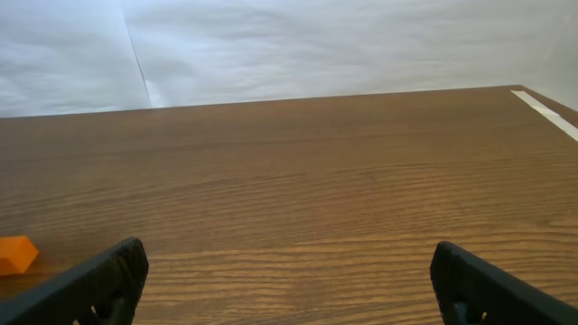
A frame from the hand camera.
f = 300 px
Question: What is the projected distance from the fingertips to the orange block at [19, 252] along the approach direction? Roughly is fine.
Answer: 13 centimetres

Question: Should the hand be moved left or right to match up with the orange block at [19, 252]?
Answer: left

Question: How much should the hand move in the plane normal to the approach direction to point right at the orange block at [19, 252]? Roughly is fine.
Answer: left by 26 centimetres, then down by 14 centimetres

